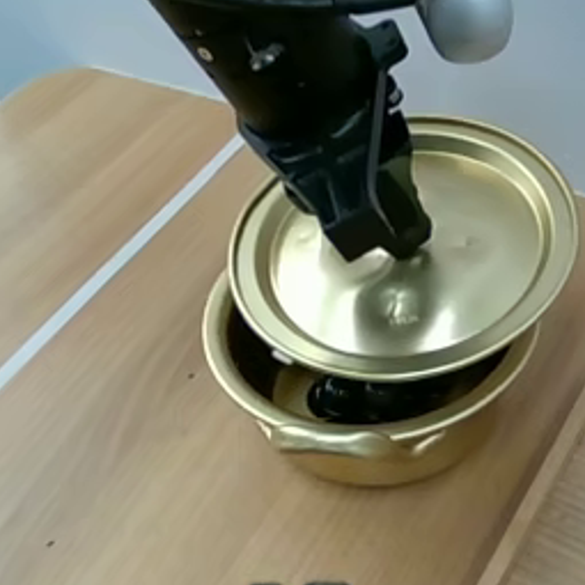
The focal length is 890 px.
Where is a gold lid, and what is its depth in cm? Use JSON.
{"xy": [386, 320], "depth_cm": 40.1}
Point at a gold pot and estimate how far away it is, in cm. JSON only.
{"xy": [414, 450], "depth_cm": 40.3}
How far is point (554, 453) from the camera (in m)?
0.429
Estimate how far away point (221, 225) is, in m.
0.598
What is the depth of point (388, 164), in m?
0.364
